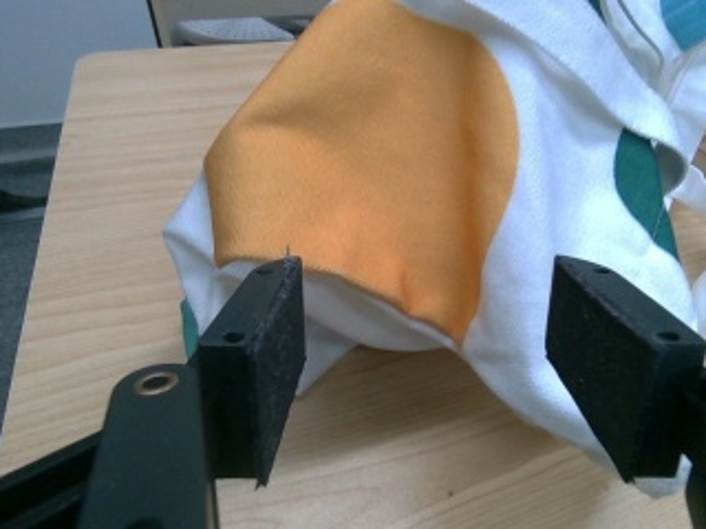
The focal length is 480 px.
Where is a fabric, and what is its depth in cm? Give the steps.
Pixel: (460, 142)
Endpoints: (227, 124), (672, 227)
Size in the image = sqrt((672 - 227)**2 + (227 - 124)**2) = 457 px
True size ~ 14.8 cm
Distance = focal length * true size / size in the image = 480 * 14.8 / 457 = 15.5 cm
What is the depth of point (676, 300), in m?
0.147
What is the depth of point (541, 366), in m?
0.133
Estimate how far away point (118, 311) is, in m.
0.243
